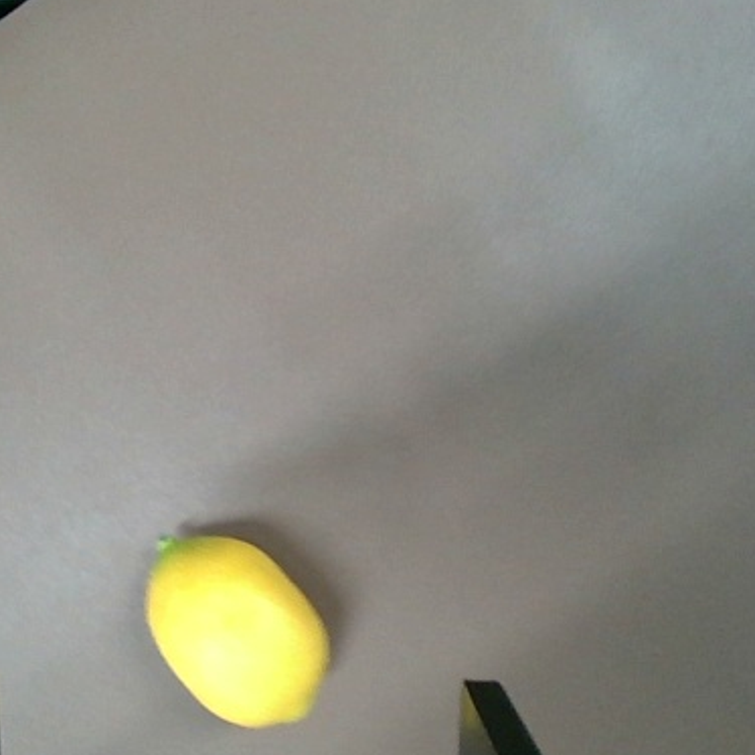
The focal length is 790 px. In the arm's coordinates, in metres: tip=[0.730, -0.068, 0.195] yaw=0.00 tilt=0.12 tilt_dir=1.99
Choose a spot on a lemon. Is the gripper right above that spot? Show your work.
Lemon: at (239, 634)
Spot straight below the gripper: (274, 581)
Gap right in the picture ≈ -0.014 m
Gap up in the picture ≈ -0.019 m
Picture right, in the arm's axes = (cos(yaw), sin(yaw)) = (cos(0.00), sin(0.00)) = (1.000, 0.000)
Picture up, in the arm's axes = (-sin(yaw), cos(yaw)) = (0.000, 1.000)
Move = gap right × picture right + gap up × picture up = -0.014 × (1.000, 0.000) + (-0.019) × (0.000, 1.000) = (-0.014, -0.019) m
Target = tip + move = (0.730, -0.068) + (-0.014, -0.019) = (0.716, -0.087) m
Length of the move = √((-0.014)² + (-0.019)²) = 0.024 m
Lined up (within 0.02 m)? 0.024 ≥ 0.02, so no
